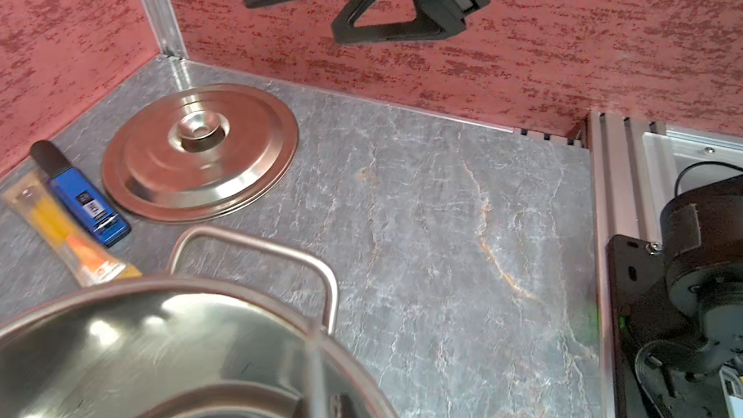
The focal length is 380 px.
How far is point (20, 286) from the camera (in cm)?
39.8
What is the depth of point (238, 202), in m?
0.454
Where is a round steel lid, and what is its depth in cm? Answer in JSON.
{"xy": [203, 149], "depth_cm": 49.7}
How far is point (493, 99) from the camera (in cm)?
57.7
